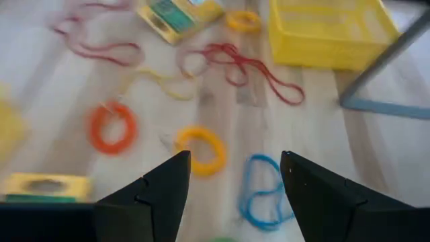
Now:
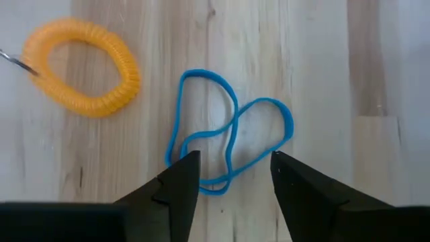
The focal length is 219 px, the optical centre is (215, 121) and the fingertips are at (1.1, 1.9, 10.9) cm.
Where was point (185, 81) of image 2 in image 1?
[251, 160]
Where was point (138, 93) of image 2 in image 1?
[225, 165]
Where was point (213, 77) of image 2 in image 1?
[267, 160]
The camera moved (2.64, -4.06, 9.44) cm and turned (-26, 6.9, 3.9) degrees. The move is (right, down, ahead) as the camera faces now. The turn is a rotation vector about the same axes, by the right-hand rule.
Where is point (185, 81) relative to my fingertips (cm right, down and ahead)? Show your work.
Same point in image 1: (251, 160)
Lens distortion: small
With the camera's turn undone = (251, 160) rotated by (26, -6.9, -3.9) degrees = (224, 57)
Parallax in x = 224 − 185 = 39 px
Pixels from centre = 224 − 215 = 9 px
Depth = (focal length × move right − pixels from centre × move ahead) ÷ parallax = (219 × 2.64 − 9 × 9.44) ÷ 39 = (578.16 − 84.96) ÷ 39 = 493.2 ÷ 39 = 12.6 cm
Right of the camera = (x − centre x) × depth ÷ focal length = (185 − 215) × 12.6 ÷ 219 = -1.7 cm
Down from the camera = (y − centre y) × depth ÷ focal length = (81 − 121) × 12.6 ÷ 219 = -2.3 cm
Offset = (right, down, depth) − fingertips = (-1.7, -2.3, 12.6) − (1.1, 1.9, 10.9) = (-2.8, -4.2, 1.7) cm
If I closed now, would that point be between the fingertips? no
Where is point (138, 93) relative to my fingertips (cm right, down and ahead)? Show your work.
Same point in image 1: (225, 165)
Lens distortion: small
With the camera's turn undone = (225, 165) rotated by (26, -6.9, -3.9) degrees = (198, 64)
Parallax in x = 198 − 138 = 60 px
Pixels from centre = 198 − 215 = -17 px
Depth = (focal length × move right − pixels from centre × move ahead) ÷ parallax = (219 × 2.64 − (-17) × 9.44) ÷ 60 = (578.16 − (-160.48)) ÷ 60 = 738.64 ÷ 60 = 12.3 cm
Right of the camera = (x − centre x) × depth ÷ focal length = (138 − 215) × 12.3 ÷ 219 = -4.3 cm
Down from the camera = (y − centre y) × depth ÷ focal length = (93 − 121) × 12.3 ÷ 219 = -1.6 cm
Offset = (right, down, depth) − fingertips = (-4.3, -1.6, 12.3) − (1.1, 1.9, 10.9) = (-5.4, -3.5, 1.4) cm
If I closed now, would that point be between the fingertips? no
